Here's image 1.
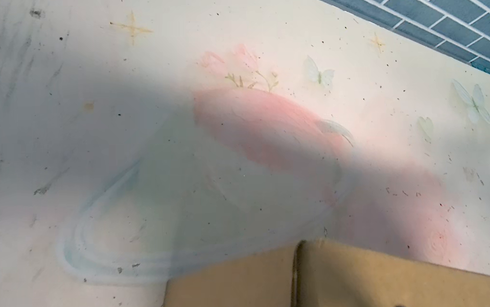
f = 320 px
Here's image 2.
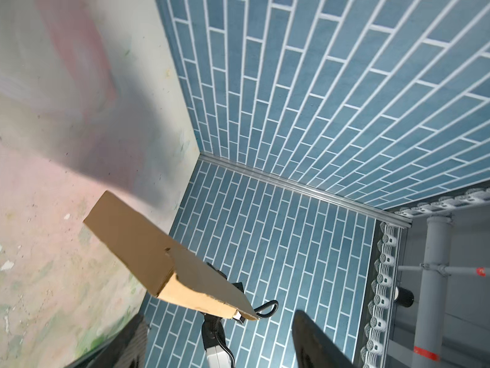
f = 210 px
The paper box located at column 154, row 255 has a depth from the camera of 201 millimetres.
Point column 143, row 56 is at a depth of 405 millimetres.
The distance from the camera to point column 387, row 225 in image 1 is 341 millimetres.
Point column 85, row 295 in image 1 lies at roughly 224 millimetres from the camera.
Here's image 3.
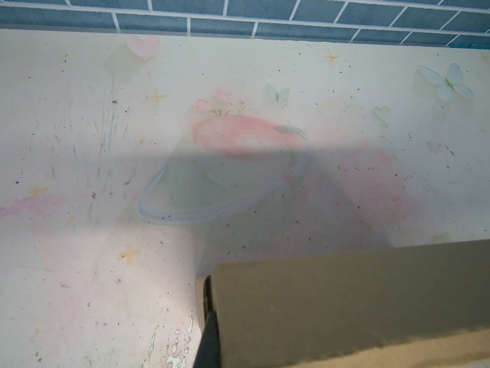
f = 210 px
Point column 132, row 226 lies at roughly 243 millimetres from the camera.
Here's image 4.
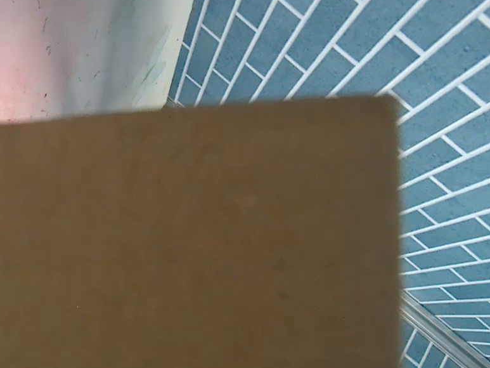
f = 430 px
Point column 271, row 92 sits 689 millimetres from the camera.
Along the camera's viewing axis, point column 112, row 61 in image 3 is 315 millimetres out.
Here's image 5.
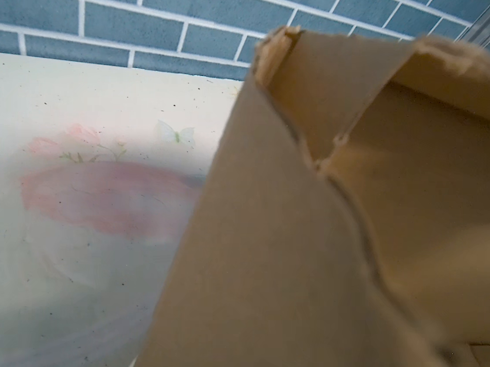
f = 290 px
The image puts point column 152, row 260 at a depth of 205 millimetres.
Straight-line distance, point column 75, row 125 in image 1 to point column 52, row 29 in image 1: 73 millimetres.
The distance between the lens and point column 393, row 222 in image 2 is 962 millimetres.
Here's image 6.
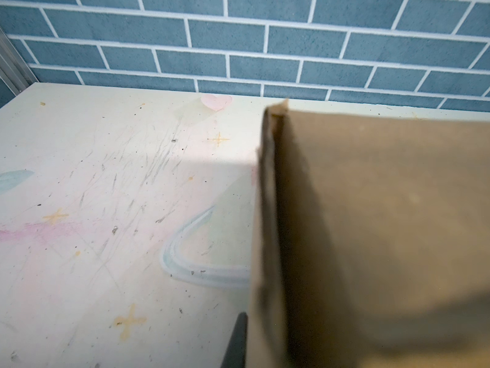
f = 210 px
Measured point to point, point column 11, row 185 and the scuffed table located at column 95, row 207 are 109 millimetres apart.
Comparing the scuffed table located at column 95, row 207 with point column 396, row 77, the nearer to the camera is the scuffed table located at column 95, row 207.
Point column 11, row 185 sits 247 millimetres from the camera.
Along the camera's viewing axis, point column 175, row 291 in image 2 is 196 millimetres out.
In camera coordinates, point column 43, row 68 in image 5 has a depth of 290 millimetres.
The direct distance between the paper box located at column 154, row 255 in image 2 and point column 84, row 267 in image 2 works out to 306 millimetres.
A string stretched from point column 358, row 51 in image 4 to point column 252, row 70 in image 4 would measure 174 millimetres.
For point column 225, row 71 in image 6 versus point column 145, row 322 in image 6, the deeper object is point column 225, row 71 in image 6.
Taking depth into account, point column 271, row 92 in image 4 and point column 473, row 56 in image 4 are 271 millimetres apart.
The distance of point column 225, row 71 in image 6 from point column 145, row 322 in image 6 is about 374 millimetres.
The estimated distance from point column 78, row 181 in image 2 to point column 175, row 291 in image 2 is 263 millimetres.
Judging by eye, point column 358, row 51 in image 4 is 554 millimetres from the camera.
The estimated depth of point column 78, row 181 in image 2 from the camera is 313 millimetres.
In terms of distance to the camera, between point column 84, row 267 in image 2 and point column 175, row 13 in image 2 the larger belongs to point column 175, row 13 in image 2.
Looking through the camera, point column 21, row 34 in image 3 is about 292 millimetres away.
